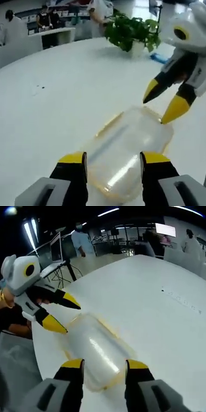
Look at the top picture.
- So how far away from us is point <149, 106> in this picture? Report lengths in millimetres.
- Roughly 337 mm.
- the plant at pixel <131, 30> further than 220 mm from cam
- Yes.
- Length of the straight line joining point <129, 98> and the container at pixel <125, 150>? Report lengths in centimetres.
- Roughly 18.5 cm.
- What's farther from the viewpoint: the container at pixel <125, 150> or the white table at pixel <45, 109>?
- The white table.
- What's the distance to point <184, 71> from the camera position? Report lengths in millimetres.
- Roughly 167 mm.
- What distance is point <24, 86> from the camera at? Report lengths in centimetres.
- Roughly 40.5 cm.
